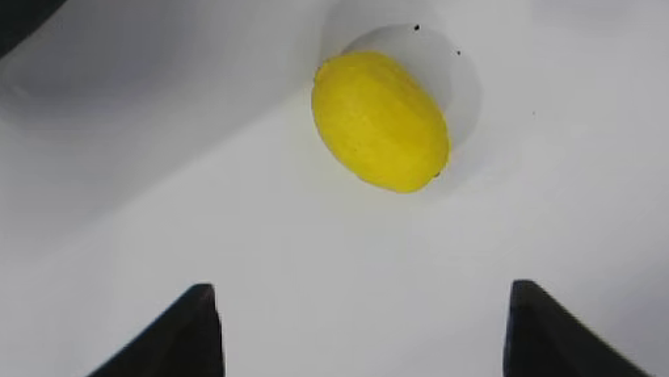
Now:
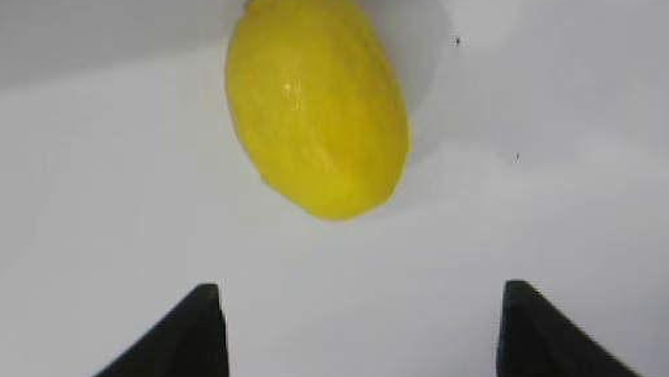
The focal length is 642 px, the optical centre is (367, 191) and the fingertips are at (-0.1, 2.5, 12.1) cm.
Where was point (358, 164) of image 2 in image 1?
[416, 150]
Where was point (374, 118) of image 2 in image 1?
[416, 117]
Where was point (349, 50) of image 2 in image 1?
[388, 81]
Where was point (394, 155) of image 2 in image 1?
[439, 140]
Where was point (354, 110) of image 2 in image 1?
[401, 116]
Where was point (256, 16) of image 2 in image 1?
[322, 82]
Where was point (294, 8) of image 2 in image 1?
[345, 68]
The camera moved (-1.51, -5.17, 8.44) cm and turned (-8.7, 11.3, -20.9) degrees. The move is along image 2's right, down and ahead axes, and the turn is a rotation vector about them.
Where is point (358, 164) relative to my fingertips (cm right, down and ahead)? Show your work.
In image 1: (416, 150)
Lens distortion: small
Without the rotation = (416, 150) rotated by (8.7, -11.3, 20.9) degrees = (321, 50)
Parallax in y = 50 - 164 = -114 px
Pixels from centre = 50 - 191 = -141 px
Depth = (focal length · move down - pixels from centre · move ahead) / parallax = (642 · (-5.17) - (-141) · 8.44) / (-114) = (-3319.14 - (-1190.04)) / (-114) = -2129.1 / (-114) = 18.7 cm
Right of the camera = (x - centre x) · depth / focal length = (358 - 367) · 18.7 / 642 = -0.3 cm
Down from the camera = (y - centre y) · depth / focal length = (164 - 191) · 18.7 / 642 = -0.8 cm
Offset = (right, down, depth) - fingertips = (-0.3, -0.8, 18.7) - (-0.1, 2.5, 12.1) = (-0.2, -3.3, 6.6) cm
Is that point where the fingertips would close? no
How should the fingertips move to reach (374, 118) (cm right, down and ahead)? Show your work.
In image 1: (416, 117)
Lens distortion: small
Without the rotation = (416, 117) rotated by (8.7, -11.3, 20.9) degrees = (333, 18)
Parallax in y = 18 - 118 = -100 px
Pixels from centre = 18 - 191 = -173 px
Depth = (focal length · move down - pixels from centre · move ahead) / parallax = (642 · (-5.17) - (-173) · 8.44) / (-100) = (-3319.14 - (-1460.12)) / (-100) = -1859.02 / (-100) = 18.6 cm
Right of the camera = (x - centre x) · depth / focal length = (374 - 367) · 18.6 / 642 = 0.2 cm
Down from the camera = (y - centre y) · depth / focal length = (118 - 191) · 18.6 / 642 = -2.1 cm
Offset = (right, down, depth) - fingertips = (0.2, -2.1, 18.6) - (-0.1, 2.5, 12.1) = (0.3, -4.6, 6.5) cm
Is that point where the fingertips would close? no
